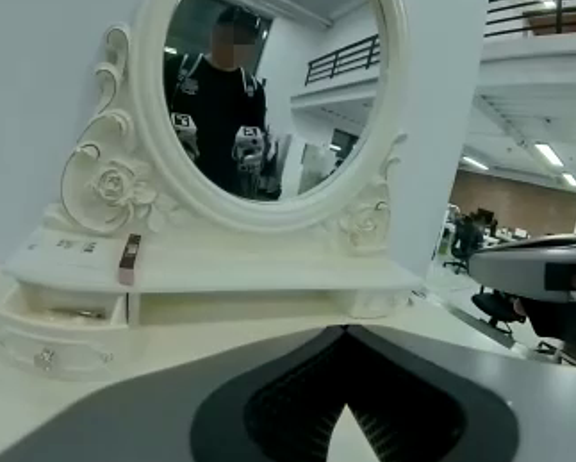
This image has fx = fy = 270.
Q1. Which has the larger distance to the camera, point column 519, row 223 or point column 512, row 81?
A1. My answer is point column 519, row 223.

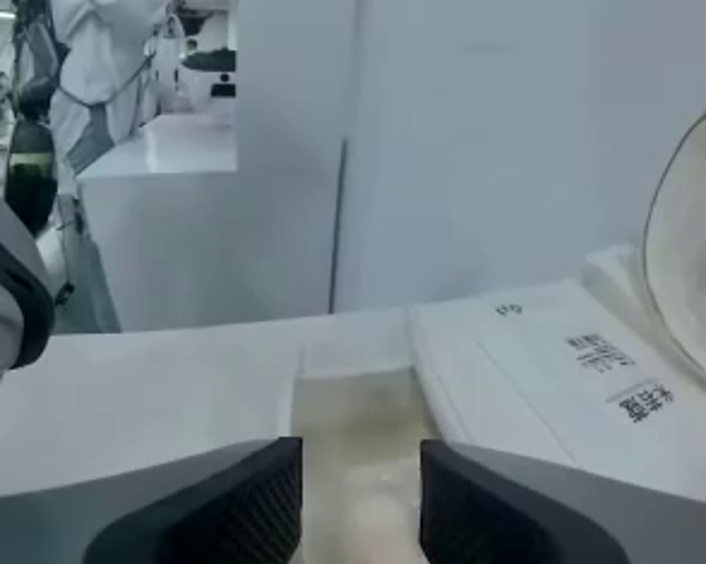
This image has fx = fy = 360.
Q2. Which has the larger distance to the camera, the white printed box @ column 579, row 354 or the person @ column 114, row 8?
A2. My answer is the person.

